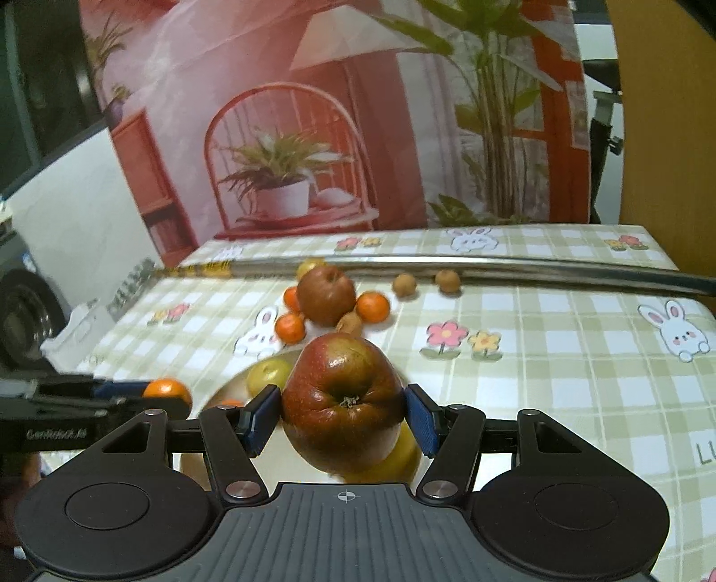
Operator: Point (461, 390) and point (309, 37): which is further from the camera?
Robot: That's point (309, 37).
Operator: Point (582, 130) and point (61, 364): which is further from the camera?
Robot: That's point (61, 364).
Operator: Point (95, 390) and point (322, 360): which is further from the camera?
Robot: That's point (95, 390).
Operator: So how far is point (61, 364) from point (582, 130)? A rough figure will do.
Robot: About 1796 millimetres apart.
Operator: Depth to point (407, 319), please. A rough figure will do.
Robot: Its depth is about 370 millimetres.
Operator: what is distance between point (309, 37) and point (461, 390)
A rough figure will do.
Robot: ~726 millimetres
